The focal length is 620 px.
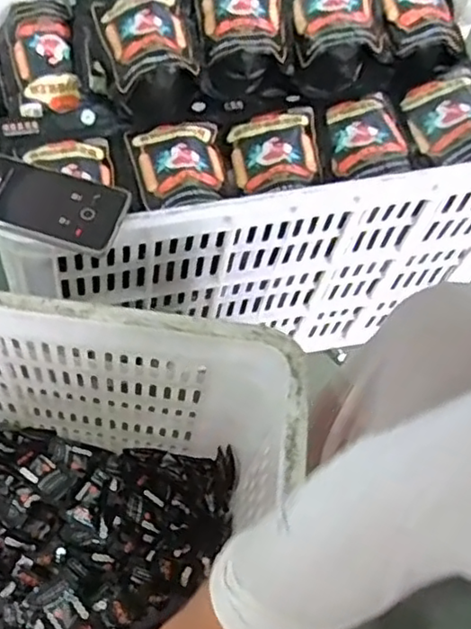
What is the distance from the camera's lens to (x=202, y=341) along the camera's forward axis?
0.487m

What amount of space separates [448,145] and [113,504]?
49.9 centimetres

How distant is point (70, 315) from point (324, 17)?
490 mm

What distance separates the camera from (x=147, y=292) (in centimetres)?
69.0

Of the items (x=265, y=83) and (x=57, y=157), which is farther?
(x=265, y=83)

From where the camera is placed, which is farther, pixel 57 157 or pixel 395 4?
pixel 395 4

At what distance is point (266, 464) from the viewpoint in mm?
491

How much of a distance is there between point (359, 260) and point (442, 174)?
0.415 feet

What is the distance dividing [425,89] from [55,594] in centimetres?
67.2

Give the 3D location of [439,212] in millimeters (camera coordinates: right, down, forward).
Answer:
(199, -93, 731)

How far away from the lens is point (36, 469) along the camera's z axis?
626mm

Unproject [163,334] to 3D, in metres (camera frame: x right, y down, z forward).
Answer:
(-0.060, 0.019, 0.482)

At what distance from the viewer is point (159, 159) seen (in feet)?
2.276

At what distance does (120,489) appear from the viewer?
0.616m

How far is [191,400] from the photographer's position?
0.575 m

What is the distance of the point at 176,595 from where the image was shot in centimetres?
58.1

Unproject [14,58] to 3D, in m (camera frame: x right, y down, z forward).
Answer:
(-0.274, -0.300, 0.775)

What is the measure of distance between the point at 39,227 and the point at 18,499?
278 mm

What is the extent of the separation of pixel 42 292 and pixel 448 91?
490 mm

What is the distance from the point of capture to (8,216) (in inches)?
22.10
